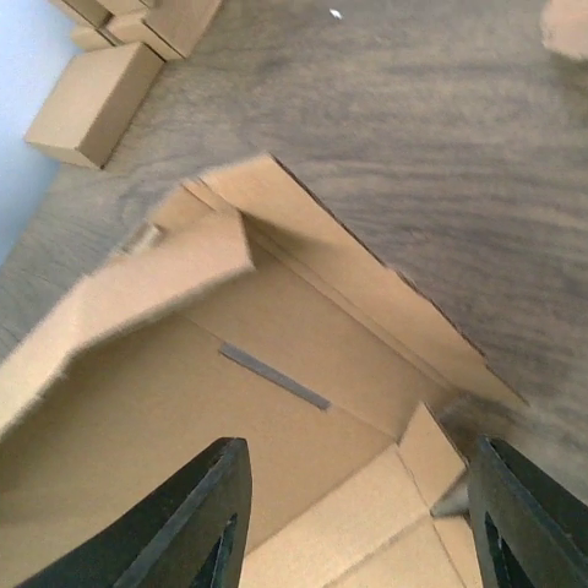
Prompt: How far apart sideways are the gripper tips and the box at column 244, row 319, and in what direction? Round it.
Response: left by 0.03 meters

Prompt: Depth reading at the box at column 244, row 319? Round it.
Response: 0.13 meters

